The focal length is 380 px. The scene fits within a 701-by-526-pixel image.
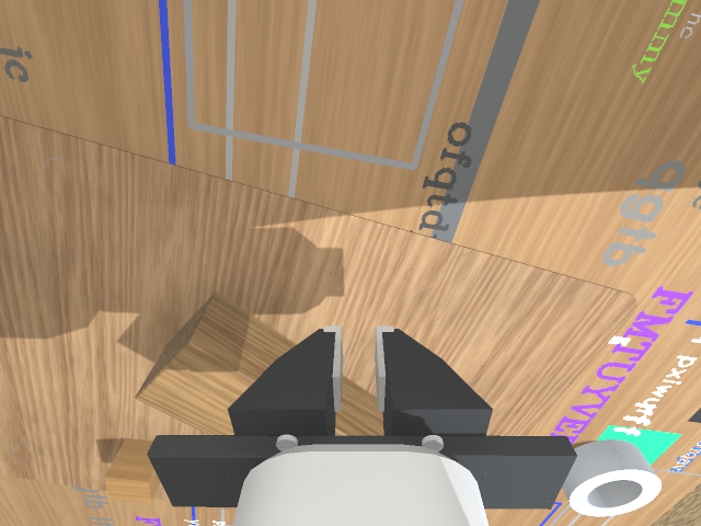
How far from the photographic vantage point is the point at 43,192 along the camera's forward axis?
6.01 inches

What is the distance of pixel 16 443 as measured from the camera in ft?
0.783

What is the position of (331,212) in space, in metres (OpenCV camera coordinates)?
(-0.008, -0.021, 0.157)

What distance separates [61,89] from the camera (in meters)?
0.134

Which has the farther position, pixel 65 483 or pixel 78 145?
pixel 65 483

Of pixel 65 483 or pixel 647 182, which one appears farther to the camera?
pixel 65 483

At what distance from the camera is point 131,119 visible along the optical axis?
139 mm

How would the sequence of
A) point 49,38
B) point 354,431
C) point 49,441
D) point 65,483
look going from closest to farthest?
1. point 49,38
2. point 354,431
3. point 49,441
4. point 65,483

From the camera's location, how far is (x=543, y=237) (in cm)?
16.3

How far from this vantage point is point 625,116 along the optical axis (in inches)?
5.43

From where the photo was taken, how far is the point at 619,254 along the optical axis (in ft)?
0.551

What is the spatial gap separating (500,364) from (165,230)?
17.7 centimetres

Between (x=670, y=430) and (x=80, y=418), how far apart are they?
1.172 feet

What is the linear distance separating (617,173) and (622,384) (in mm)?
128

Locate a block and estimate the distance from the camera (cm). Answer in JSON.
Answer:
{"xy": [229, 369], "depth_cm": 15.5}

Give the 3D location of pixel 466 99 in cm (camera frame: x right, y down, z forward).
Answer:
(4.1, -5.8, 13.5)

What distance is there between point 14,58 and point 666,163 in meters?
0.239

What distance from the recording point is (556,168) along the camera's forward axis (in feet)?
0.485
